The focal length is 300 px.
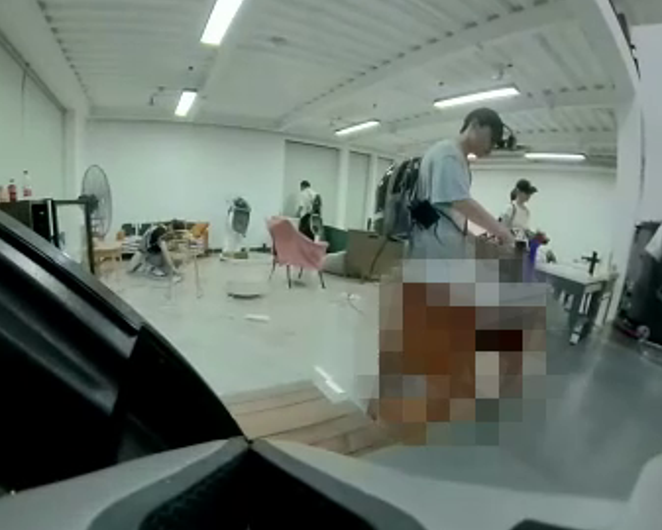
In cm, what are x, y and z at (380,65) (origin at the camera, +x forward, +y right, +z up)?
(362.5, 74.1, 256.7)

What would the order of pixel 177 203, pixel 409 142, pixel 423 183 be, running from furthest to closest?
pixel 409 142
pixel 177 203
pixel 423 183

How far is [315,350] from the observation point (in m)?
2.185

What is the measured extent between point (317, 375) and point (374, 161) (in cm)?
586.0

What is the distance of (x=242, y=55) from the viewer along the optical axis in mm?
3251

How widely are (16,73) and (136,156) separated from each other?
297.7cm

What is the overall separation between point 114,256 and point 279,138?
12.950 feet

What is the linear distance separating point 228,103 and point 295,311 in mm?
4075

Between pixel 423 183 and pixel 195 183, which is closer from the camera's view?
pixel 423 183

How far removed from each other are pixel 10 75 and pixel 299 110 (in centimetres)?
450.8

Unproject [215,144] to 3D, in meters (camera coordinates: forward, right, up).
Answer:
(5.234, -2.114, 2.387)

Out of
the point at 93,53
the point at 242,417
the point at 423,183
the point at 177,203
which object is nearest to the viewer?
the point at 242,417

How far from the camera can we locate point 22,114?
1.868 m

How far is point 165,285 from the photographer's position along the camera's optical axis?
330.9 cm

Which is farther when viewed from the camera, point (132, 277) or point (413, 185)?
point (132, 277)

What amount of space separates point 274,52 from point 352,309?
10.559 feet

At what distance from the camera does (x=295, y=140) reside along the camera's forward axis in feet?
19.572

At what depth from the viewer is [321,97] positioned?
4775mm

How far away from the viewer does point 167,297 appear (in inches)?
113.36

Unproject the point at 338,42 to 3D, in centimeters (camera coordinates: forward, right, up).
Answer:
(307.7, 21.5, 253.5)

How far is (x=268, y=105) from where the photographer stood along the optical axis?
16.482 feet

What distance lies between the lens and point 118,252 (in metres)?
3.594

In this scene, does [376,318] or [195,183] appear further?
[195,183]
